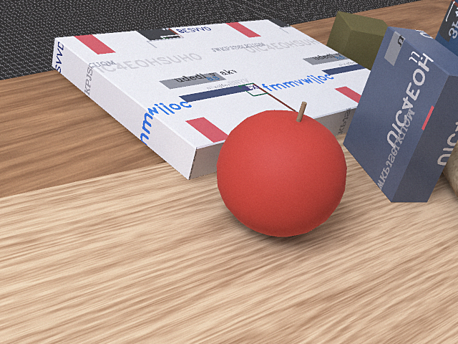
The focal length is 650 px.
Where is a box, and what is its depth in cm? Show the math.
Pixel: (406, 115)
Endpoints: (381, 190), (438, 42)
Size in pixels = √((438 − 381)² + (190 − 42)²) = 159 px
Real size ≈ 9.6 cm
Distance = focal length × real size ÷ size in pixels = 650 × 9.6 ÷ 159 = 39.2 cm
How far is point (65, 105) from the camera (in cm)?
40.2
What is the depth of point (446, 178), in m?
0.43
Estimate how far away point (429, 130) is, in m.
0.37
